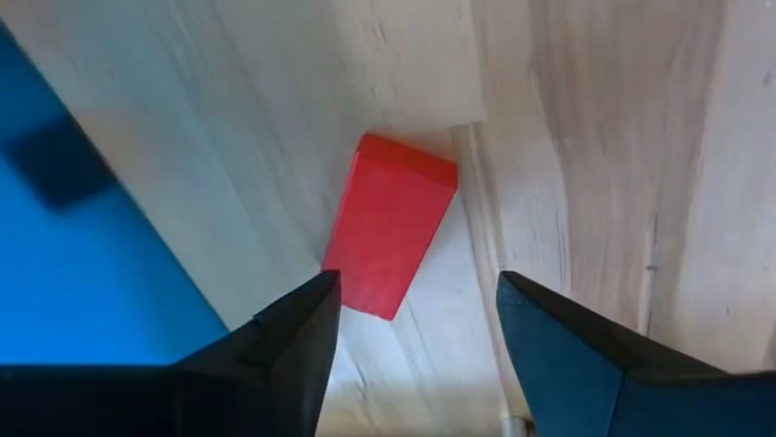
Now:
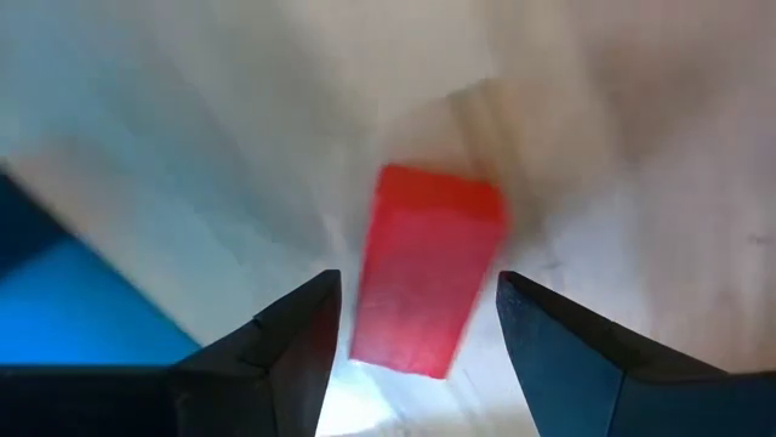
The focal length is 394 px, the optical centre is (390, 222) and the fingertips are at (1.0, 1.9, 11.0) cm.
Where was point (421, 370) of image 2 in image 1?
[374, 311]
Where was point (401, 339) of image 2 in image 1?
[360, 282]
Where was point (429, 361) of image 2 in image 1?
[382, 303]
